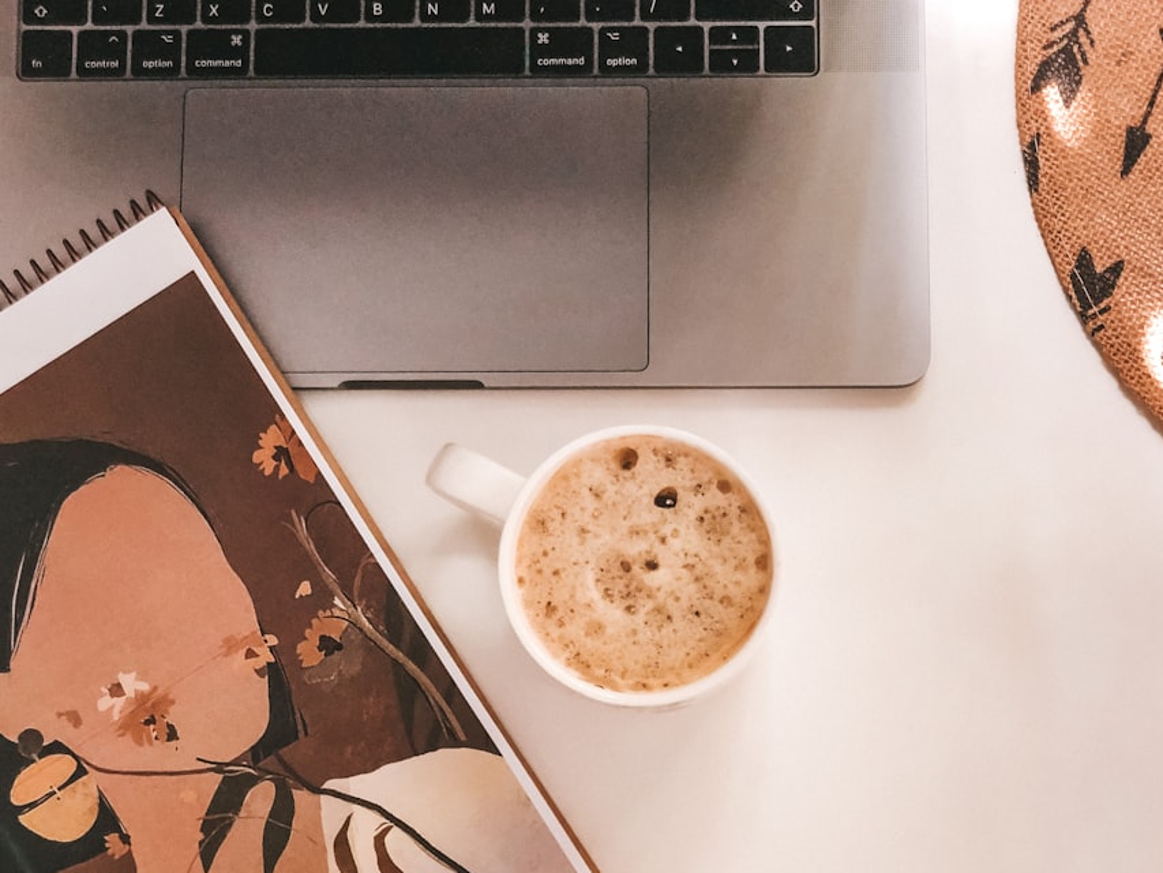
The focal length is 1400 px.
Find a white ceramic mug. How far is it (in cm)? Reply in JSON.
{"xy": [522, 497], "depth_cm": 43.9}
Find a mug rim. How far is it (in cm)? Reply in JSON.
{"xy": [533, 636], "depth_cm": 43.8}
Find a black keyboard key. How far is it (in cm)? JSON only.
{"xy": [389, 52], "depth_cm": 48.6}
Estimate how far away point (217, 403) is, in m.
0.482
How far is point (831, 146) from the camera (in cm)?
48.4
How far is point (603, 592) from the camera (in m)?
0.444
